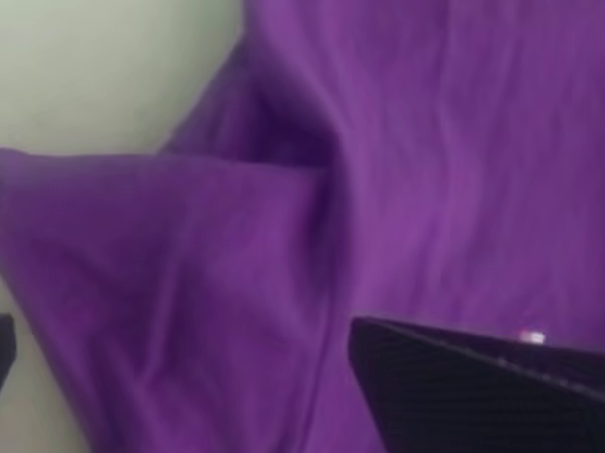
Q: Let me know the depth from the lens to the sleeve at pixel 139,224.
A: Close to 13.8 cm.
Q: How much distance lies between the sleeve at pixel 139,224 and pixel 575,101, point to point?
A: Straight line: 17.9 cm.
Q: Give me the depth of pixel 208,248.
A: The depth is 14.0 cm.
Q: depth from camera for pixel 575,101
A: The camera is 20.6 cm from pixel 575,101.
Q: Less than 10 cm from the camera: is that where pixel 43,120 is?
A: no
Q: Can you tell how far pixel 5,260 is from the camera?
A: It's roughly 13.5 cm from the lens.
